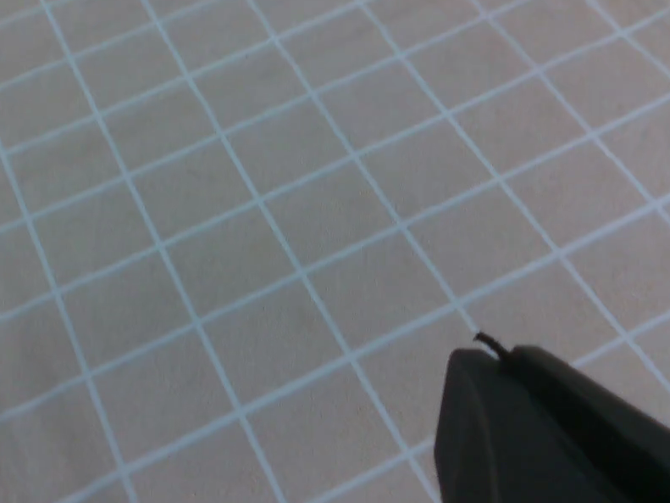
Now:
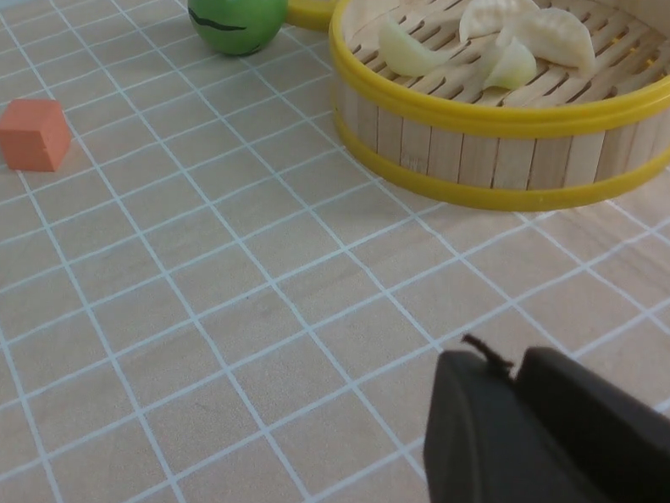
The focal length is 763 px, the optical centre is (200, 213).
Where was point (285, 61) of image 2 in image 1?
out of view
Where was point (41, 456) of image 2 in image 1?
[24, 216]
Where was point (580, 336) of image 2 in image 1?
[606, 112]
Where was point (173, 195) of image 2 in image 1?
out of view
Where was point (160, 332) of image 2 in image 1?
[150, 90]
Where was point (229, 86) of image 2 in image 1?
out of view
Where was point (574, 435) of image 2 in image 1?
on the gripper
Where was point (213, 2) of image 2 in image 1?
out of view
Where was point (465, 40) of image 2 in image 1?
out of view
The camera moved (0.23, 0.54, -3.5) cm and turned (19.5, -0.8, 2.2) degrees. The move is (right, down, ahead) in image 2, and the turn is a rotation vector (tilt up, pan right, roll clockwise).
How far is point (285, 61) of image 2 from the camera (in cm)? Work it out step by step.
Same point in image 1: out of view, so can't triangulate
Depth by eye ≈ 58.7 cm
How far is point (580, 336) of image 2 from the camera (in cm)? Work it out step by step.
Same point in image 1: (606, 112)
Lens distortion: small
Corrected for the turn = (606, 112) rotated by (-19.5, 0.8, -2.2) degrees = (625, 359)
Disparity in x = 625 − 580 = 45 px
Pixels from centre = 625 − 200 = 425 px
Depth = (focal length × move right − pixels from centre × move ahead) ÷ disparity = (763 × 0.23 − 425 × (-3.5)) ÷ 45 = (175.49 − (-1487.5)) ÷ 45 = 1662.99 ÷ 45 = 37.0 cm
